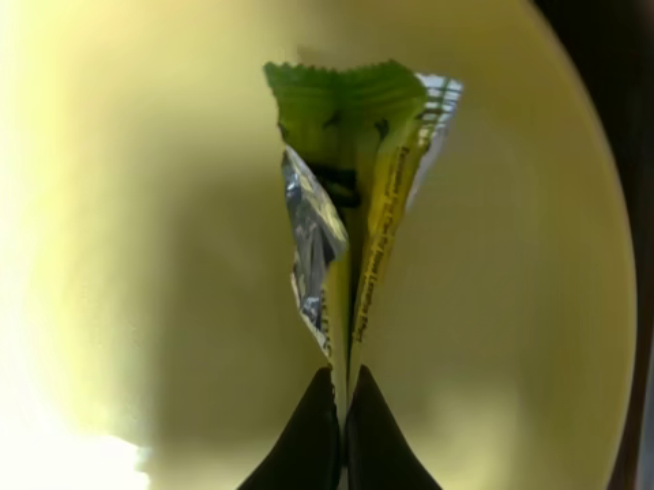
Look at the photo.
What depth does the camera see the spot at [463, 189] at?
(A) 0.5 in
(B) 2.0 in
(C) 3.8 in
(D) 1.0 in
(C) 3.8 in
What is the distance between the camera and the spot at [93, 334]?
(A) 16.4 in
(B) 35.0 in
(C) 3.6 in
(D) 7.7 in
(C) 3.6 in
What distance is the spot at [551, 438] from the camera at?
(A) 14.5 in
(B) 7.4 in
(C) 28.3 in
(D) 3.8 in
(D) 3.8 in
